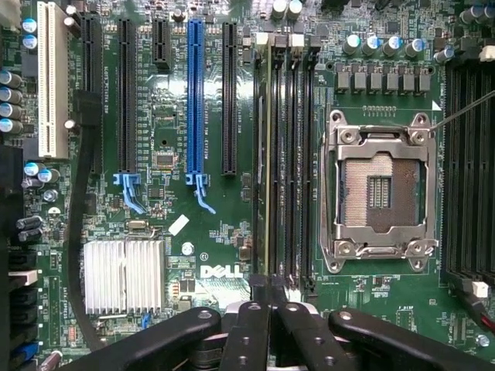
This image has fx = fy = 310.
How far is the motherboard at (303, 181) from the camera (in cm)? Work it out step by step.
Real size ≈ 27.9 cm
Opposite edges: (22, 181), (476, 181)
Size in the image = 476 - 22 = 454 px
Depth = focal length * real size / size in the image = 310 * 27.9 / 454 = 19.1 cm
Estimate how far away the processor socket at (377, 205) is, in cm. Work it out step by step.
Real size ≈ 8.3 cm
Opposite edges: (377, 126), (378, 258)
Size in the image = sqrt((378 - 377)^2 + (258 - 126)^2) = 132 px
Depth = focal length * real size / size in the image = 310 * 8.3 / 132 = 19.5 cm
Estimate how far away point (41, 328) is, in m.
0.186
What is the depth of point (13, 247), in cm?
18.3
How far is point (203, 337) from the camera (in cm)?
9.3
